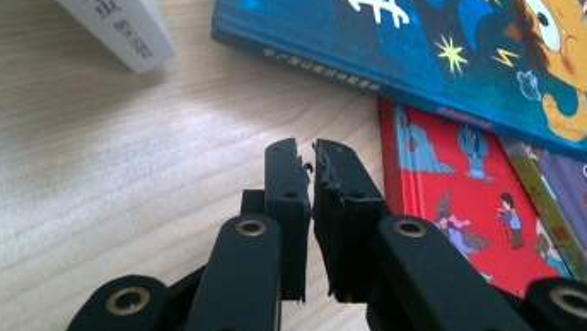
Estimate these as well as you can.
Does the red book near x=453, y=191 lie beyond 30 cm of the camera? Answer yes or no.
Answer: No.
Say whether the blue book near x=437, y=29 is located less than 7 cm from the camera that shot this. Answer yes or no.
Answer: No.
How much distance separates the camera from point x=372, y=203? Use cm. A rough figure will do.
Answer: 8 cm.
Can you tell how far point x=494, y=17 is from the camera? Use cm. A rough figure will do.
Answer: 19 cm.
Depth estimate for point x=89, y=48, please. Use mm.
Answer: 126 mm.
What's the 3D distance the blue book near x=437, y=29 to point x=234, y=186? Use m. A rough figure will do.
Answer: 0.11 m.
